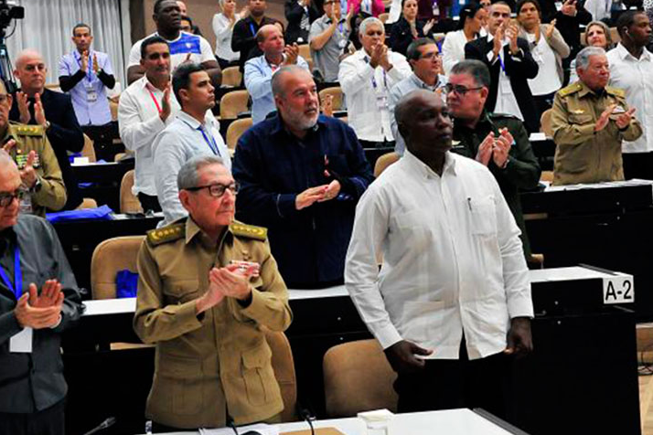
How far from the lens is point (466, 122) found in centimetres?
485

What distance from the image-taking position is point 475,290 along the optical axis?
12.9ft

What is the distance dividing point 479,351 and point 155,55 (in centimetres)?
298

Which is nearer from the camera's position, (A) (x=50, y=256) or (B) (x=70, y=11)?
(A) (x=50, y=256)

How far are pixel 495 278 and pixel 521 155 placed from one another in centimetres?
116

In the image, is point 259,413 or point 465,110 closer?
point 259,413

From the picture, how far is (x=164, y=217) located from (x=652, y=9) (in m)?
8.17

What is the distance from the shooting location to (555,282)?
469 cm

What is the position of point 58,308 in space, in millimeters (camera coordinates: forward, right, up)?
(3407, -790, -268)

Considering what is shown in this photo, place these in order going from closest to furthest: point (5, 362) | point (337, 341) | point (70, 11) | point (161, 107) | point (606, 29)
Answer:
point (5, 362)
point (337, 341)
point (161, 107)
point (606, 29)
point (70, 11)

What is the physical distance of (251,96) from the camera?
753cm

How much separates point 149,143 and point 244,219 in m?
1.46

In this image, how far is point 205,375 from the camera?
12.1 feet

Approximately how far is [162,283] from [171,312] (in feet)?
0.59

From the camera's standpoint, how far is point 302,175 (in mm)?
4723

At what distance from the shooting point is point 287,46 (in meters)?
8.28

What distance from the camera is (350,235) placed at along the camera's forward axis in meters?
4.83

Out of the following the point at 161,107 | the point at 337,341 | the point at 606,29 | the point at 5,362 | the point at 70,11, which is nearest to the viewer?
the point at 5,362

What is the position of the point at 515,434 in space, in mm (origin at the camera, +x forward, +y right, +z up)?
(3327, 538, -619)

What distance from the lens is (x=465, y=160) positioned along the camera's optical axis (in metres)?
4.06

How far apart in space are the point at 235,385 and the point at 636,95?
479cm

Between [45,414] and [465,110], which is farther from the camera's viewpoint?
[465,110]

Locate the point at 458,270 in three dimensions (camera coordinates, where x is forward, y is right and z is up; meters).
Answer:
(3.92, 0.45, -0.18)
